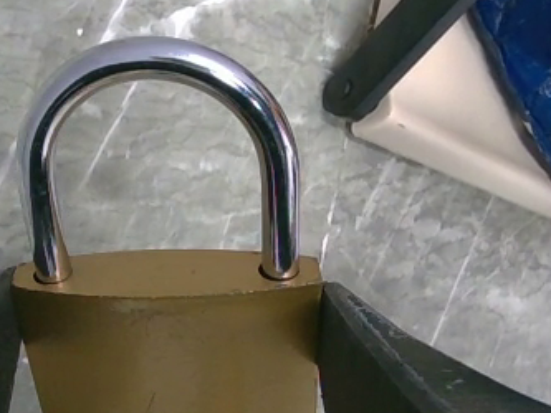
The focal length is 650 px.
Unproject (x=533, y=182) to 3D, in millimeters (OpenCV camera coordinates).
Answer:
(159, -15, 421)

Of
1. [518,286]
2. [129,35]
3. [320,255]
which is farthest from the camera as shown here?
[518,286]

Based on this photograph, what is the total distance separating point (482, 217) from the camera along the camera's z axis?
44.0 cm

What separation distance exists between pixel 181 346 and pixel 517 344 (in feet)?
1.36

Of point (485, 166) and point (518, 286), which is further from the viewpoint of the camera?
point (518, 286)

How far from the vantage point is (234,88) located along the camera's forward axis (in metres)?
0.12

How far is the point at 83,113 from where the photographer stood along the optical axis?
24.2cm

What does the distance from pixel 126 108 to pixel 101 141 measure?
0.057 ft

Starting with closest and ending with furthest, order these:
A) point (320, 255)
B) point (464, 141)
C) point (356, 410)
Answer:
point (356, 410), point (320, 255), point (464, 141)

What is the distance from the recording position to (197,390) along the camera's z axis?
13.5cm

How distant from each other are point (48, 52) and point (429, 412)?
0.20 meters

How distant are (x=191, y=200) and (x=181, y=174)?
0.01 meters

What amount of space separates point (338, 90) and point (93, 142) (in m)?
0.13

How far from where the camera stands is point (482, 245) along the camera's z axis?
444mm

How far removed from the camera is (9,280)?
13.4 centimetres

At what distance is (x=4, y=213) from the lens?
0.736ft

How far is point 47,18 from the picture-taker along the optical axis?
229mm

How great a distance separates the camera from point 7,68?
0.722ft

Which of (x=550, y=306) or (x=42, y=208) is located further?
(x=550, y=306)

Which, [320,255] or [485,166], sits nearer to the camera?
[320,255]

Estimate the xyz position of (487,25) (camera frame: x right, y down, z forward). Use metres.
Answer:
(0.110, -0.095, 0.355)

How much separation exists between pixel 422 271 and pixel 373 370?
1.022 ft

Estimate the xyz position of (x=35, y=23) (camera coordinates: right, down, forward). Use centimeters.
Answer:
(-8.7, -6.6, 22.6)
